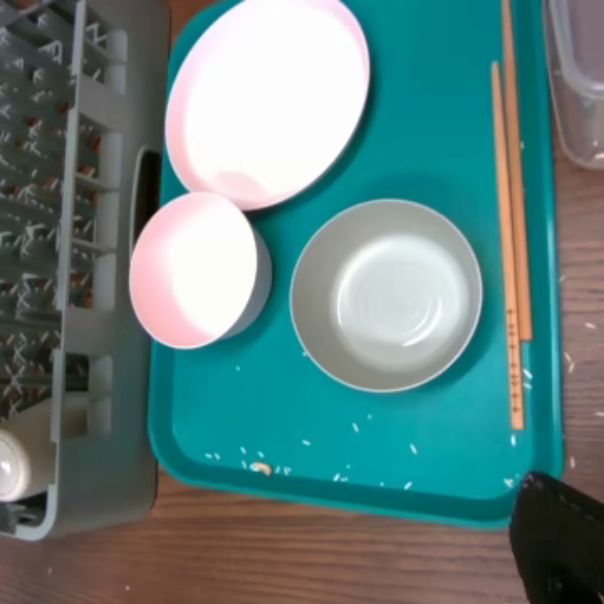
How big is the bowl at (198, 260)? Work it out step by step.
Physical span ≈ 11.6 cm
Edges: (171, 202), (223, 338)
Apparent span = √((223 − 171)² + (338 − 202)²) = 146 px
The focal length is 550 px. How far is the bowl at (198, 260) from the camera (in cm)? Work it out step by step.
Depth = focal length × physical span / apparent span = 550 × 11.6 / 146 = 43.7 cm
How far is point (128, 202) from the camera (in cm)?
46.2
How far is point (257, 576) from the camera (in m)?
0.407
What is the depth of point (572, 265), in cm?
32.8
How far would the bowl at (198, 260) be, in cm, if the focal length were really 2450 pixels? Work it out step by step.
Depth = focal length × physical span / apparent span = 2450 × 11.6 / 146 = 194.7 cm
